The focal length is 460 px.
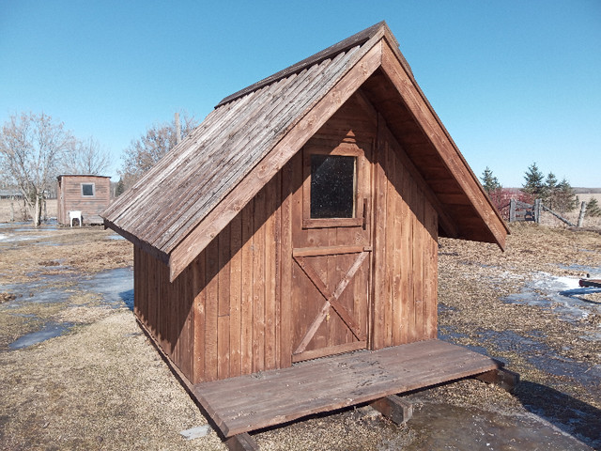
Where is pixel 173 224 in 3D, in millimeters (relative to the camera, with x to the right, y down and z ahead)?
(-1244, -14, 4480)

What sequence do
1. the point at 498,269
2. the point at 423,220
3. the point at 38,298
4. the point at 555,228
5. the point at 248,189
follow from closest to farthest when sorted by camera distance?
1. the point at 248,189
2. the point at 423,220
3. the point at 38,298
4. the point at 498,269
5. the point at 555,228

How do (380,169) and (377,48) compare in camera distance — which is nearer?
(377,48)

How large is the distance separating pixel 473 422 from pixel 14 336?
7814 mm

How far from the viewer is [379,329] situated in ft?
21.1

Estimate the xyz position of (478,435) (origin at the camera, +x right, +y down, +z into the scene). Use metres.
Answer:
(1.89, 2.23, 4.87)

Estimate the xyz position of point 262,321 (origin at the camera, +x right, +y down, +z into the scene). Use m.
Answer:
(-0.46, 1.17, 5.55)

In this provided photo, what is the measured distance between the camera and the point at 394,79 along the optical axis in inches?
205

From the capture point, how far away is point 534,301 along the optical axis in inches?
449

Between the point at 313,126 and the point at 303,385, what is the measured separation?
9.30ft

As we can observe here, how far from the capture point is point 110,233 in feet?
96.5

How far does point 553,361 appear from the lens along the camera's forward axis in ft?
24.0

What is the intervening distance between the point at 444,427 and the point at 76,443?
3.90 m

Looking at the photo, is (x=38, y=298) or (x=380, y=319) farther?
(x=38, y=298)

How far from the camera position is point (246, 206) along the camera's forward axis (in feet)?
17.6

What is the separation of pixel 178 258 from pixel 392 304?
3.57 m

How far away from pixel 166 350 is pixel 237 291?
200cm

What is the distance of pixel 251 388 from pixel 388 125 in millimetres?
3820

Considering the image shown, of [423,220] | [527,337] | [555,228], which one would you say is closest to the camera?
[423,220]

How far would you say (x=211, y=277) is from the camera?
5.21 m

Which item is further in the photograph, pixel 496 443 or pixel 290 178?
pixel 290 178

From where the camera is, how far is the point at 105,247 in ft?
70.2

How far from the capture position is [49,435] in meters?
4.86
